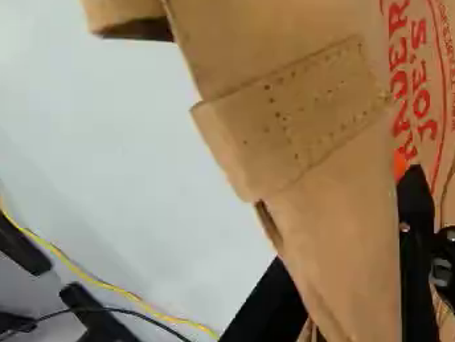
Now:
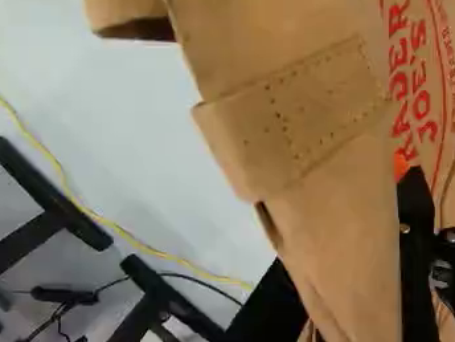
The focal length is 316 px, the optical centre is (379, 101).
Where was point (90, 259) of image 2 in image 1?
[25, 284]
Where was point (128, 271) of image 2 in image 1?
[69, 302]
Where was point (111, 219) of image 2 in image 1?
[50, 240]
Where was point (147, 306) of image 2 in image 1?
out of view
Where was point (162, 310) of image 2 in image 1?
out of view
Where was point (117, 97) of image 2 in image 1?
[59, 98]
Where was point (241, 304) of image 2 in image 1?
out of view
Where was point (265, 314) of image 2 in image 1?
on the gripper
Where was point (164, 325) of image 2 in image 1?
out of view
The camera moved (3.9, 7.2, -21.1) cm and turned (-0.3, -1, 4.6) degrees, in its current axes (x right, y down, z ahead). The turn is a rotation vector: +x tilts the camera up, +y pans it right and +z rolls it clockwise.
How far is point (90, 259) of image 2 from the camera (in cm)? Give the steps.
In image 1: (25, 284)
Lens distortion: too large to triangulate
Depth by eye: about 133.2 cm
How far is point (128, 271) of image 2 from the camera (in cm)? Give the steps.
In image 1: (69, 302)
Lens distortion: too large to triangulate
Depth by eye: about 130.2 cm
